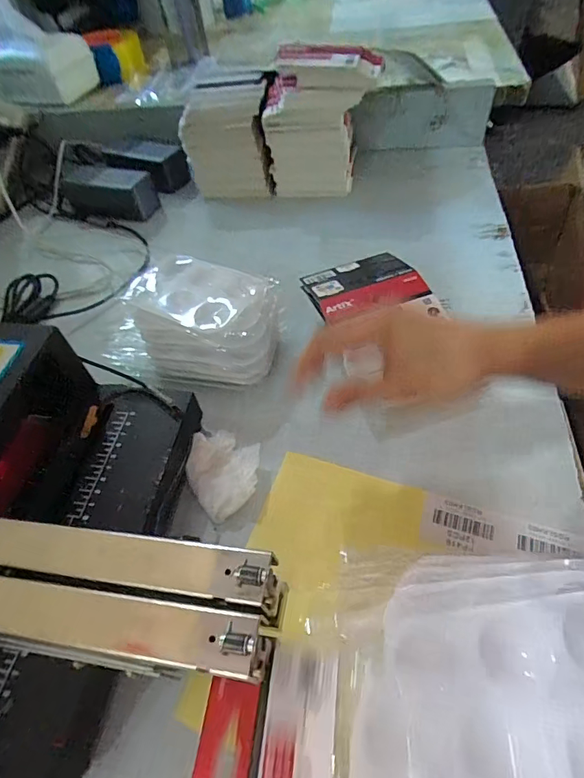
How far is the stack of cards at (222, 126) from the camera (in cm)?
63.0
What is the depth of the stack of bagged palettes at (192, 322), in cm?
44.2
